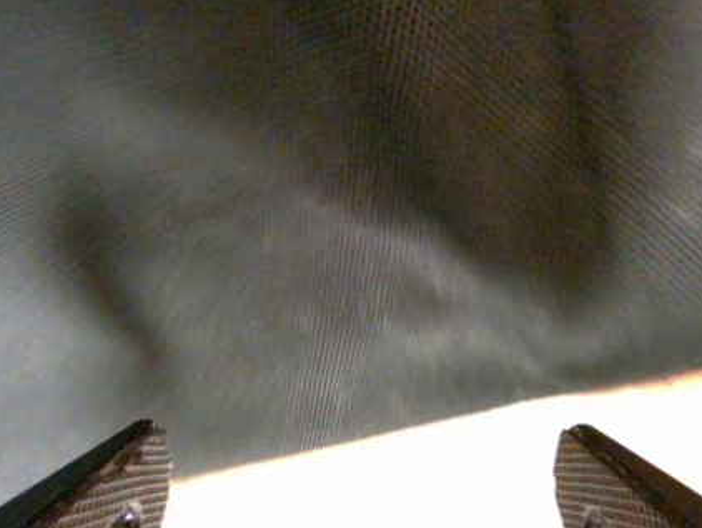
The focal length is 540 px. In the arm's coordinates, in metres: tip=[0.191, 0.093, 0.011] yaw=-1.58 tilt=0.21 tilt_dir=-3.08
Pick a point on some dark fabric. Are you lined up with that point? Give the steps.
Dark fabric: pixel (290, 204)
Where the gripper would land: (359, 363)
Gap right in the picture ≈ -0.011 m
Gap up in the picture ≈ 0.038 m
Picture right, in the arm's axes = (cos(yaw), sin(yaw)) = (cos(-1.58), sin(-1.58)) = (-0.009, -1.000)
Picture up, in the arm's axes = (-sin(yaw), cos(yaw)) = (1.000, -0.009)
Move = gap right · picture right + gap up · picture up = -0.011 · (-0.009, -1.000) + 0.038 · (1.000, -0.009) = (0.038, 0.011) m
New position = tip + move = (0.191, 0.093) + (0.038, 0.011) = (0.229, 0.104) m
Length of the move = √(0.038² + 0.011²) = 0.040 m
Lined up (within 0.02 m)? 0.040 ≥ 0.02, so no
